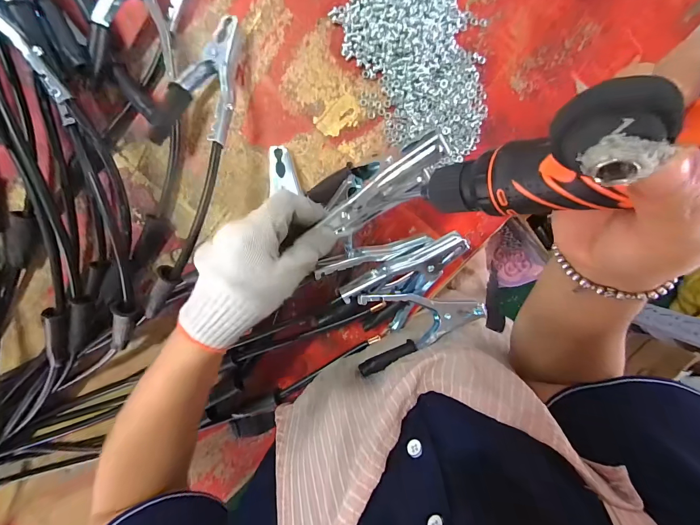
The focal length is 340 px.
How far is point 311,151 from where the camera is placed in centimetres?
38.3

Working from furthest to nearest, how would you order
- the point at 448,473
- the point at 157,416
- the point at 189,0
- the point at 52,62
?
the point at 189,0 → the point at 52,62 → the point at 157,416 → the point at 448,473

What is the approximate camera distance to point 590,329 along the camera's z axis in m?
0.229

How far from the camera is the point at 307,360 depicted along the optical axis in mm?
422

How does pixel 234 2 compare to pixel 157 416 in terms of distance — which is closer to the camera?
pixel 157 416

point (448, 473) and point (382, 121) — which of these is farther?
point (382, 121)

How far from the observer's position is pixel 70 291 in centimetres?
34.4

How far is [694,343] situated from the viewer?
3.409 feet

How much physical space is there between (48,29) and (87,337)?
0.975 feet

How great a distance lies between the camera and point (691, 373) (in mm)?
1064

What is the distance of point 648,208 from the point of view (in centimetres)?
12.5

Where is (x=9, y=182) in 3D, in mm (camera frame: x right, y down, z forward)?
(-375, -88, 372)

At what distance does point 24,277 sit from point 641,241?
0.554 metres

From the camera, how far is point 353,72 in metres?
0.371

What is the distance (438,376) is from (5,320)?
0.479 metres

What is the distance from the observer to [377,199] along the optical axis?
28.6 cm

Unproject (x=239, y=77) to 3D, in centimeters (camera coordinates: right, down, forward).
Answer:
(-11.9, -19.9, 36.4)

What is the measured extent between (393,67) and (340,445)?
366mm

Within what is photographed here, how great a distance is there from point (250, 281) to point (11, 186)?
1.124 feet

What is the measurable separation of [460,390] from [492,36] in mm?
376

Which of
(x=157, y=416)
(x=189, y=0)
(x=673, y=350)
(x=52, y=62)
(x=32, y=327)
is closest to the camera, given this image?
(x=157, y=416)

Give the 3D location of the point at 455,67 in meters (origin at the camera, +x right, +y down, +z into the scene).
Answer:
(0.116, -0.213, 0.368)

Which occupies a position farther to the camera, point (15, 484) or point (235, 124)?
point (15, 484)
